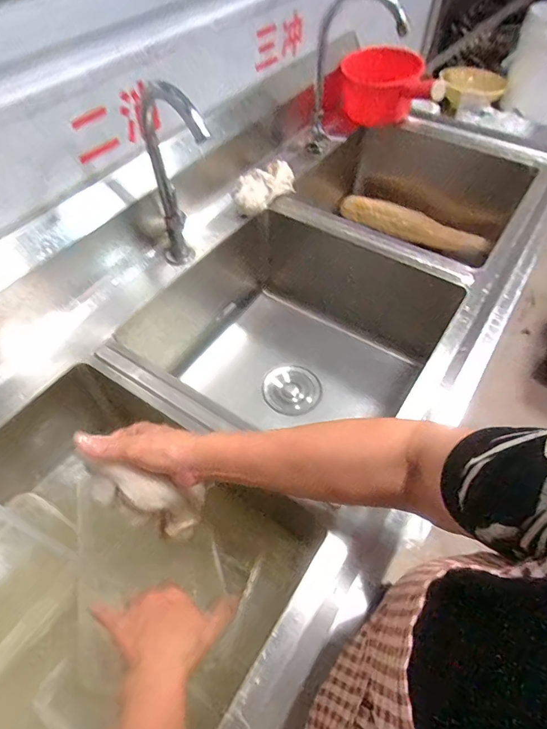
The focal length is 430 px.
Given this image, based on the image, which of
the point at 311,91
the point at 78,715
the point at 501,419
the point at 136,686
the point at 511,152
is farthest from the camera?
the point at 501,419

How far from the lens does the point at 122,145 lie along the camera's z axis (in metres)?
0.643

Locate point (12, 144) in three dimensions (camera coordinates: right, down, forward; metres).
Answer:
(-0.319, -0.268, 0.519)

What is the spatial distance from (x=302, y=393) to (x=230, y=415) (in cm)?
31.2

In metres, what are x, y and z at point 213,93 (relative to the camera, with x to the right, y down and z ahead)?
(-0.107, -0.481, 0.756)

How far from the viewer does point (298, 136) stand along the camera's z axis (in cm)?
95.9

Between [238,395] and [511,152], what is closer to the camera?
[238,395]

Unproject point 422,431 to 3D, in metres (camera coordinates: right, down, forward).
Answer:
(0.126, 0.056, 0.359)

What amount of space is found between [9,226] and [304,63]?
0.655m

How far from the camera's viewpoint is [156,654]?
1.218 feet

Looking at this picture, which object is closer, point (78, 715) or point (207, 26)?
point (78, 715)

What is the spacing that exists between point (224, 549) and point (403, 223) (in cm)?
92.3

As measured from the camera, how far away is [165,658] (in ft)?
1.216

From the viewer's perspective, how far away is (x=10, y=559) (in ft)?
1.916

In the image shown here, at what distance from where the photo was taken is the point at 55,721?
0.489m

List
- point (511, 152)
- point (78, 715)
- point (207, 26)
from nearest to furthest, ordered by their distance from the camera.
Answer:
point (78, 715) → point (207, 26) → point (511, 152)

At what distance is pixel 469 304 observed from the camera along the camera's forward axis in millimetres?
648

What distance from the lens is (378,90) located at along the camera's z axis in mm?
1129

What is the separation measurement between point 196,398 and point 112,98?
0.440 meters

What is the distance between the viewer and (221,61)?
739mm

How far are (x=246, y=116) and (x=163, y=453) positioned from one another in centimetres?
71.3

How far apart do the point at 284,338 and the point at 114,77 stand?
54.6 centimetres

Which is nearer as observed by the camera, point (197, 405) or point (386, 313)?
point (197, 405)
